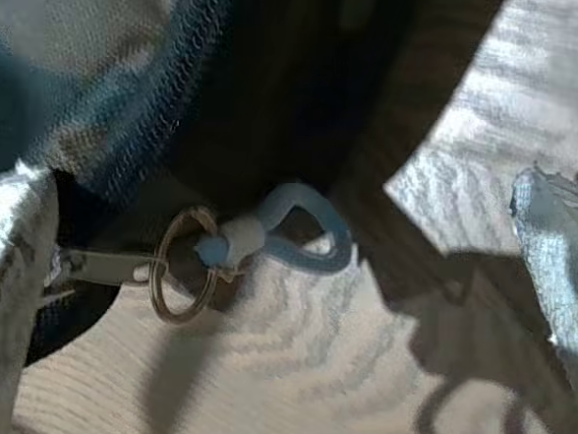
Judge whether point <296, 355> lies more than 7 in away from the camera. Yep.
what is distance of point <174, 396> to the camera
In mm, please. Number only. 328
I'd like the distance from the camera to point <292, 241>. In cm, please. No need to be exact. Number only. 28
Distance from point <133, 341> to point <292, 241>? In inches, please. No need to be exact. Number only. 4
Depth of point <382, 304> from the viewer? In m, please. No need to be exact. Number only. 0.28
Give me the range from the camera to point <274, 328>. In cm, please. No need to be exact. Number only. 30
